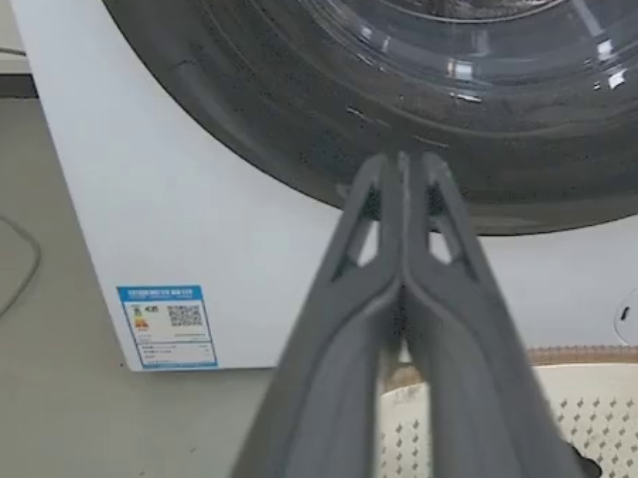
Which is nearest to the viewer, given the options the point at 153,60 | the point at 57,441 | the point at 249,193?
the point at 153,60

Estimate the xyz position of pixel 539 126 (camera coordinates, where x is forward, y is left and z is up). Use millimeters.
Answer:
(441, -144, 73)

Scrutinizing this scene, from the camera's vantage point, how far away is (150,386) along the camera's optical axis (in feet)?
2.31

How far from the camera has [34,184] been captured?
0.95 meters

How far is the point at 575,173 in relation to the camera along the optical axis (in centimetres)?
44.6

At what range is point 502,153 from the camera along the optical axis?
451 mm

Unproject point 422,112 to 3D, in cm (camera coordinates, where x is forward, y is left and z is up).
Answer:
(44.9, -6.6, 8.3)

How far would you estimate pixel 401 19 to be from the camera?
0.46 metres

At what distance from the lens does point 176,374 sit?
70.9 centimetres

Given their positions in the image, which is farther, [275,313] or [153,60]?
[275,313]

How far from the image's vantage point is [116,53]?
1.476 feet

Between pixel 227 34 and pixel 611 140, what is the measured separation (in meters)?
0.25

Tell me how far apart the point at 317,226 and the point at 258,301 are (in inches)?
3.91

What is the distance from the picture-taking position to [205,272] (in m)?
0.58

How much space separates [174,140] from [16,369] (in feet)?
1.18

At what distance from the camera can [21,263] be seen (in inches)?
33.26

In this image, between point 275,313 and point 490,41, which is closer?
point 490,41

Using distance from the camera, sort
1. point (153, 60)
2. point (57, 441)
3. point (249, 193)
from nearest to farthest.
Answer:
point (153, 60) < point (249, 193) < point (57, 441)

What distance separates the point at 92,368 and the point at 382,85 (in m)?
0.44

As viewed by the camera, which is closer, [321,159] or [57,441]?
[321,159]

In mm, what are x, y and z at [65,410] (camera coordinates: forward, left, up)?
(694, 229, -153)

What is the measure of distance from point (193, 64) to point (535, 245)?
302mm

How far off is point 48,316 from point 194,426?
8.74 inches
